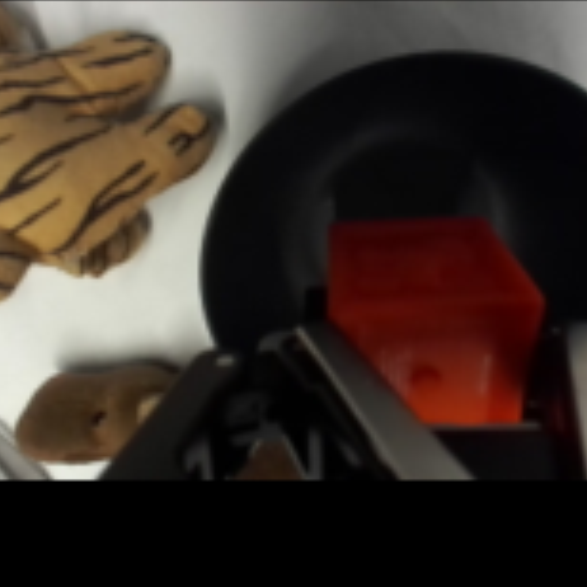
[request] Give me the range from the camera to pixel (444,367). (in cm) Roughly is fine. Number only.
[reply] 12
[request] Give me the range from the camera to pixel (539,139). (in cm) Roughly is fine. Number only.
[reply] 17
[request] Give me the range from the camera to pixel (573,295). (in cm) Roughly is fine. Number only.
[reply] 20
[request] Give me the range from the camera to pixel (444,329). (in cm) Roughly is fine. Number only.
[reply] 11
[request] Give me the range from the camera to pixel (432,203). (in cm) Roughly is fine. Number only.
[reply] 21
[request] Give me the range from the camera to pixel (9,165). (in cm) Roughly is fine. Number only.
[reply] 15
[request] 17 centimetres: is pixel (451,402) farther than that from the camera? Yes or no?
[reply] No
